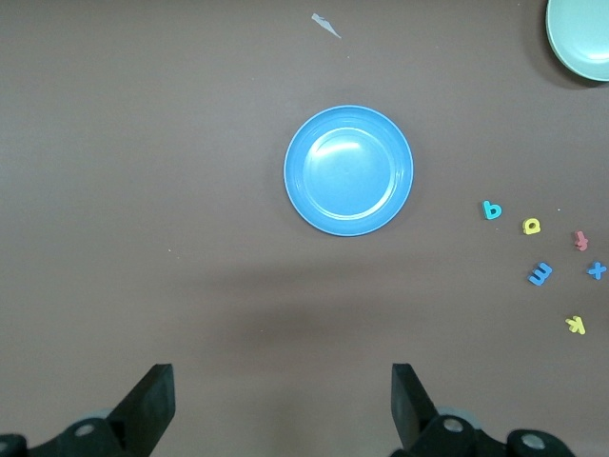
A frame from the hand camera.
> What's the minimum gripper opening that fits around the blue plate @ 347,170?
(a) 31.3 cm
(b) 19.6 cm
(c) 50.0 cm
b
